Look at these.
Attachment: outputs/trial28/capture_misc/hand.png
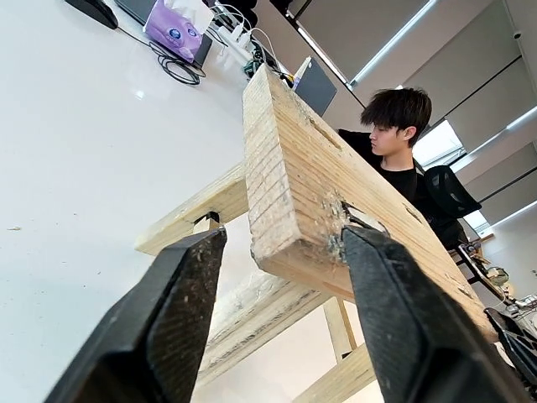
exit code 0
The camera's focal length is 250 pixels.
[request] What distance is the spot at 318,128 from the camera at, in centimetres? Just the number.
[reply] 17.9
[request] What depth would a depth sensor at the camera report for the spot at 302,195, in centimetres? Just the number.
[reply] 10.0
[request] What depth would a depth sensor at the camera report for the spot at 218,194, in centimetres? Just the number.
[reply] 15.3
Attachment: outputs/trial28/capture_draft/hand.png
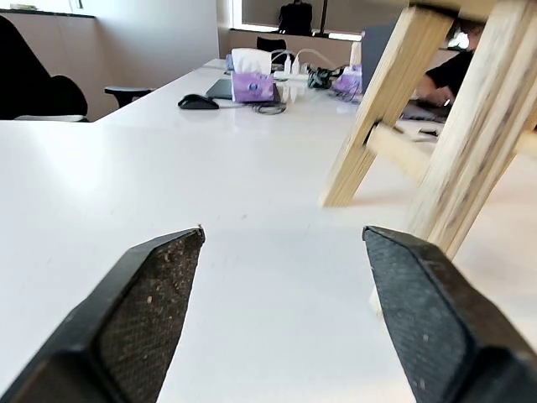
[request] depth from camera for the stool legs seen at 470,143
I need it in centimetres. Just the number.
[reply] 14.6
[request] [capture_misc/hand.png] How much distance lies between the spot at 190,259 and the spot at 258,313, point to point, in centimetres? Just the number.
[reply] 7.0
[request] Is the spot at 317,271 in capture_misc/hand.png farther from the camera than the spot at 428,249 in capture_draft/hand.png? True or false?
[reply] true
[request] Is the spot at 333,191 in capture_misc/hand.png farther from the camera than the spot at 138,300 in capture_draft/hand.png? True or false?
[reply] true
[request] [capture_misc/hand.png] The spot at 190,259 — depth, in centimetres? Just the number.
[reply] 7.2
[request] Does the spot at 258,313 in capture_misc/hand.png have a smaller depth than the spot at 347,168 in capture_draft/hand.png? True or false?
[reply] true
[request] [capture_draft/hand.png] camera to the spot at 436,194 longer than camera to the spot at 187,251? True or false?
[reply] true
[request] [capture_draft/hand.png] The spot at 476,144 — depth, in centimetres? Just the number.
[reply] 14.5
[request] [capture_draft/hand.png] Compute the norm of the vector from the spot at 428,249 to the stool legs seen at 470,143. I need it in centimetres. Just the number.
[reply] 11.5
